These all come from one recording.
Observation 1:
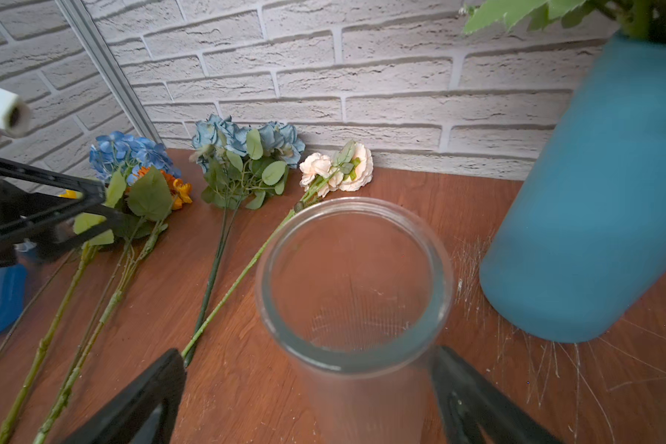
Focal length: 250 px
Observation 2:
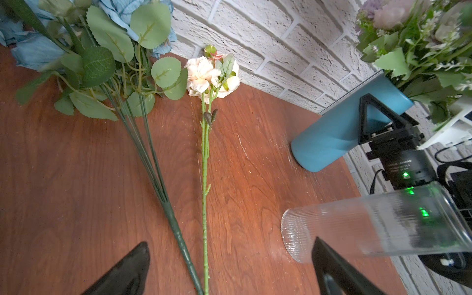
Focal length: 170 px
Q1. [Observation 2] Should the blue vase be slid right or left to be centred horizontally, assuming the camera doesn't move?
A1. Left.

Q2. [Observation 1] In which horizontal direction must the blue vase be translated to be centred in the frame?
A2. Left.

